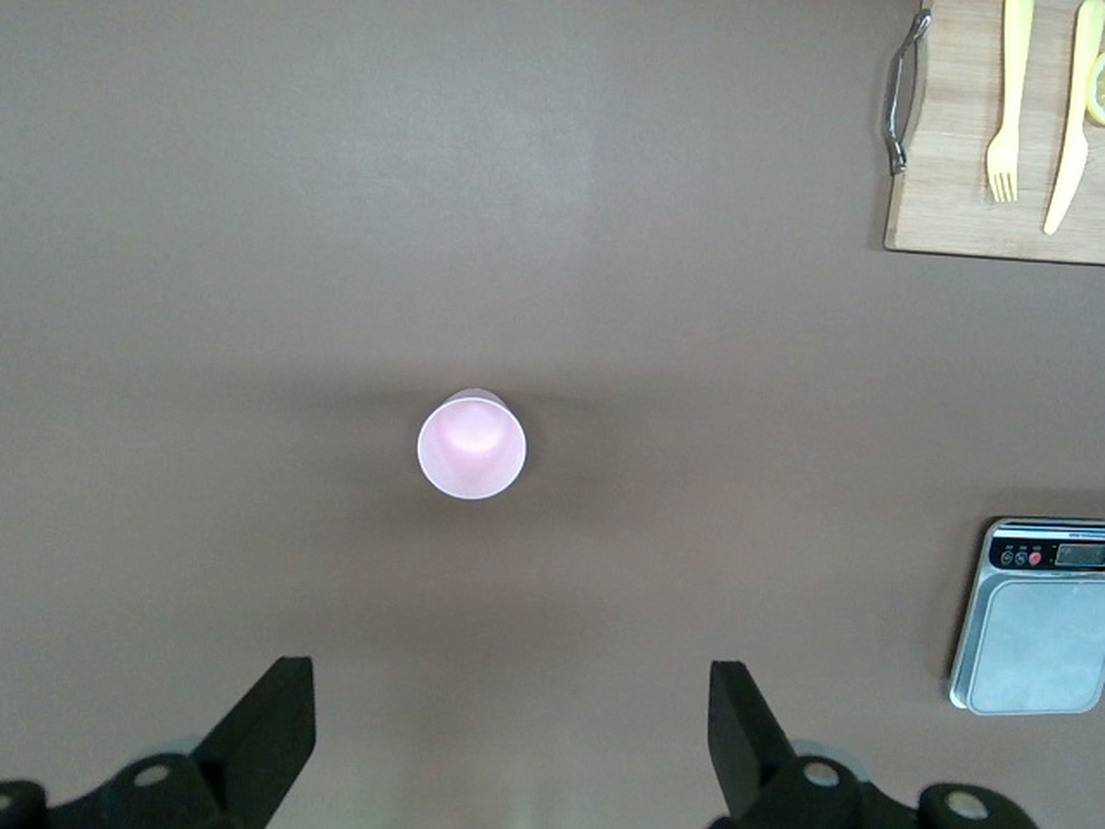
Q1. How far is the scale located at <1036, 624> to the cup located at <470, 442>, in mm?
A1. 563

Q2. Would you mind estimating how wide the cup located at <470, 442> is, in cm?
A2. 9

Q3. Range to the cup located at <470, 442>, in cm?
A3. 55

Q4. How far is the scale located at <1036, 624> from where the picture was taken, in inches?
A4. 25

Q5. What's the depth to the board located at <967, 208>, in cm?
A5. 55

